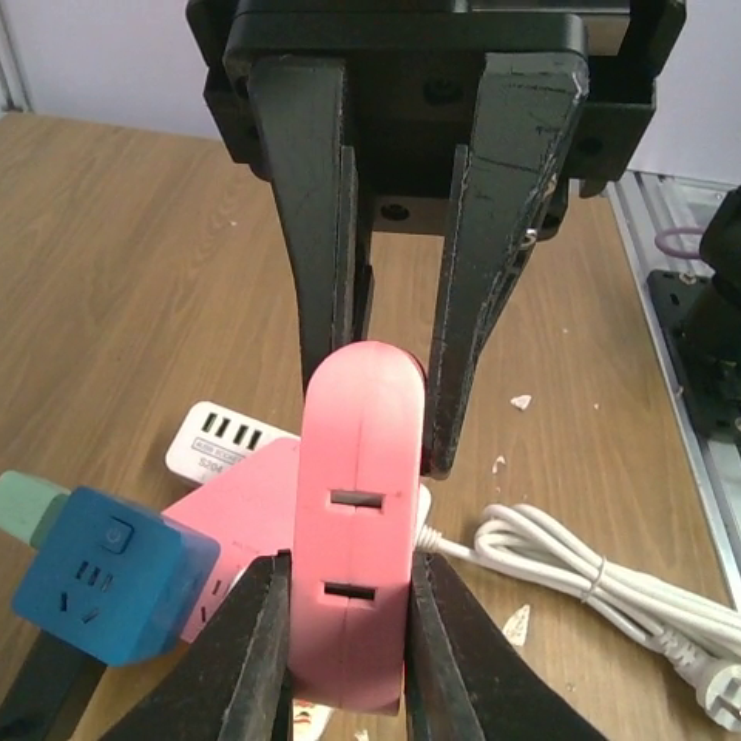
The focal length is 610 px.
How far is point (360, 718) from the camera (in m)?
0.307
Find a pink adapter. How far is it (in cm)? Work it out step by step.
Pixel: (365, 402)
Opposite edges: (342, 705), (368, 342)
Size in the image = √((368 - 342)² + (705 - 342)²) = 364 px
Actual size ≈ 5.1 cm
Distance = focal length · actual size / size in the image = 610 · 5.1 / 364 = 8.5 cm
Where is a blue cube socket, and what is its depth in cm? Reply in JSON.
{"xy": [113, 582], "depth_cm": 25.5}
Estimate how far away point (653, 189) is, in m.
0.707
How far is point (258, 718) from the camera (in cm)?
6.4
